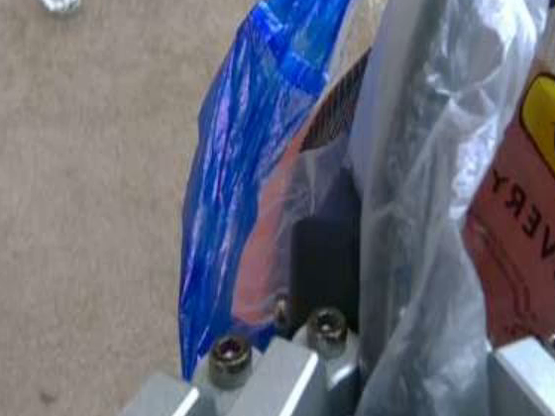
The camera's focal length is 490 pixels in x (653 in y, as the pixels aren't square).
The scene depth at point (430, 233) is 9.0cm.
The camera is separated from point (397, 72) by 9.4cm.
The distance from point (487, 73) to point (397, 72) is 1.7cm.
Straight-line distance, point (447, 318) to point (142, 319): 37.1cm.
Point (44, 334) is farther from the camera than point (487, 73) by 30.6cm.
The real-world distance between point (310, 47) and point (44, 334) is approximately 34.1cm.
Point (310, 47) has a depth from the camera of 13.0cm.
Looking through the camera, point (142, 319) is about 42.4cm away.
